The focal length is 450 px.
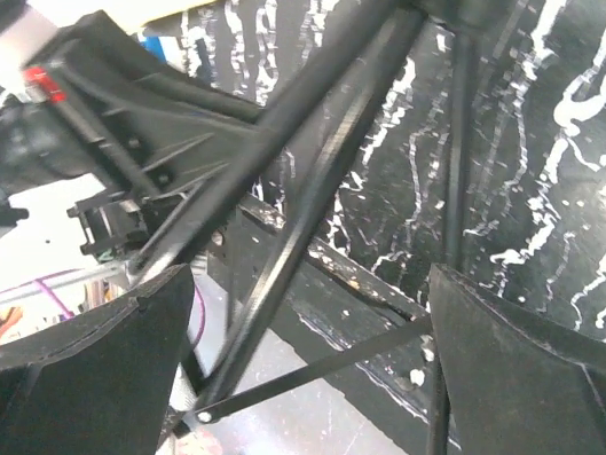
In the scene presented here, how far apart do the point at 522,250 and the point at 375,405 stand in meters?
0.229

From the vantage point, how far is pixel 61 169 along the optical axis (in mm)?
282

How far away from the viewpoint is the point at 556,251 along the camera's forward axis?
0.918ft

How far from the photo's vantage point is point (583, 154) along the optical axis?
10.03 inches

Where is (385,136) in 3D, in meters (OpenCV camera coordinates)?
(0.066, -0.073, 0.357)

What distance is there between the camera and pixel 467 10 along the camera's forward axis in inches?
6.68

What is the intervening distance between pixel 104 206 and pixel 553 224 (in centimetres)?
46.4

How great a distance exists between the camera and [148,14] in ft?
1.765

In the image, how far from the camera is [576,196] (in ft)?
0.862

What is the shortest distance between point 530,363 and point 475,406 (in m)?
0.033

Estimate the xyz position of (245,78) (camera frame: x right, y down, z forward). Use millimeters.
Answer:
(-61, -158, 472)

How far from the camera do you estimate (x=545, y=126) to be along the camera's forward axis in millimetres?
266

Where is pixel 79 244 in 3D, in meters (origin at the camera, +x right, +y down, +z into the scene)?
(-0.254, 0.019, 0.516)

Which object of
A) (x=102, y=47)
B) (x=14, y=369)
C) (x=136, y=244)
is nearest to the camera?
(x=14, y=369)

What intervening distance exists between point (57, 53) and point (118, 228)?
32.7 cm

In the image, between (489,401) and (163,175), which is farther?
(163,175)

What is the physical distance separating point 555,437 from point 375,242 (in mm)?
323

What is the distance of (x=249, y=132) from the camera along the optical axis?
26.4 centimetres

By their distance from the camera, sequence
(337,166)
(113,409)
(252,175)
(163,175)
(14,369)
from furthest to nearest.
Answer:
(163,175), (337,166), (252,175), (113,409), (14,369)

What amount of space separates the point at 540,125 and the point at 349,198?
173 mm

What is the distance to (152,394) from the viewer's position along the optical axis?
11.5 centimetres

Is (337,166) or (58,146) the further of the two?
(58,146)

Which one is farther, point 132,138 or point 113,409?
point 132,138
